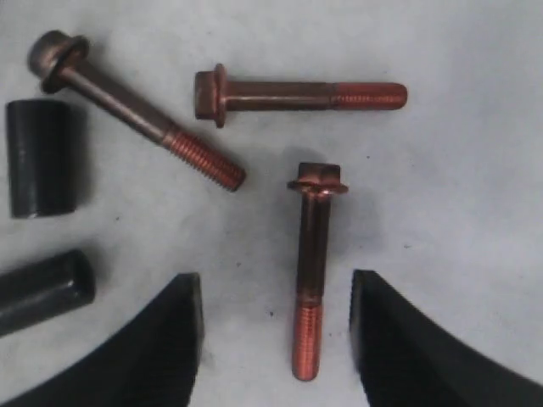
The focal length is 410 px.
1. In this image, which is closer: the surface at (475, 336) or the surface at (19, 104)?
The surface at (19, 104)
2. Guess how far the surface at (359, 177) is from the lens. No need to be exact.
15 centimeters
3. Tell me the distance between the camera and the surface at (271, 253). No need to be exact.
15 centimeters
